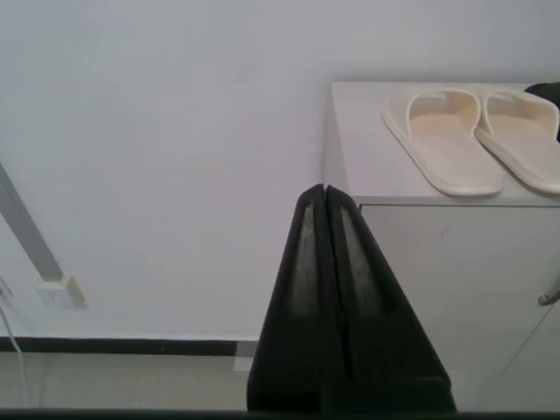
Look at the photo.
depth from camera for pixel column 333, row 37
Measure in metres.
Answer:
0.502 metres.
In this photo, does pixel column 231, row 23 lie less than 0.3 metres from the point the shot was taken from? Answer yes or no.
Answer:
No.
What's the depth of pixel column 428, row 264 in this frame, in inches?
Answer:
14.3 inches.
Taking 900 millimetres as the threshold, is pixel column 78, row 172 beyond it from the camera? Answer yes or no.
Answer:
No.
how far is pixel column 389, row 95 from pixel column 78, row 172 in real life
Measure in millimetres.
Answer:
496 millimetres.
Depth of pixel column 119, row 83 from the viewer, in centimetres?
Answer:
53.9 centimetres.
